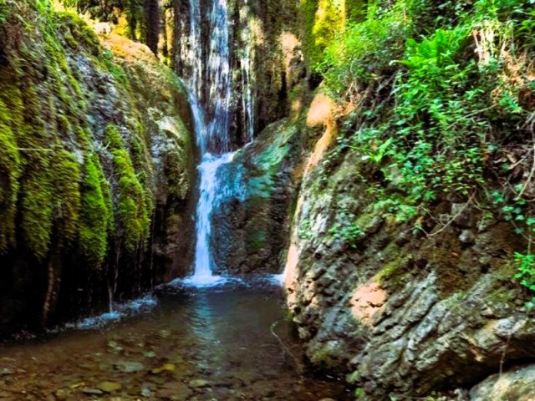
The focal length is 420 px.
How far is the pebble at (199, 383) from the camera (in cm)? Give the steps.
Edges: (188, 383), (210, 383)
True size: about 19.6 cm
Size in the image = 210 - 188 = 22 px
Distance = focal length * true size / size in the image = 420 * 19.6 / 22 = 374.2 cm
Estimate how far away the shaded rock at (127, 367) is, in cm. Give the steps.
Edges: (114, 366), (144, 367)
True size: about 29.6 cm
Size in the image = sqrt((144 - 114)^2 + (367 - 366)^2) = 30 px
Distance = focal length * true size / size in the image = 420 * 29.6 / 30 = 414.4 cm
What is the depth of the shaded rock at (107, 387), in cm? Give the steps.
Edges: (96, 386), (121, 388)
True size: about 21.8 cm
Size in the image = sqrt((121 - 96)^2 + (388 - 386)^2) = 25 px
Distance = focal length * true size / size in the image = 420 * 21.8 / 25 = 366.2 cm
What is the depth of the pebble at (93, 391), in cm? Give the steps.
Edges: (81, 390), (103, 392)
True size: about 19.5 cm
Size in the image = sqrt((103 - 81)^2 + (392 - 390)^2) = 22 px
Distance = focal length * true size / size in the image = 420 * 19.5 / 22 = 372.3 cm
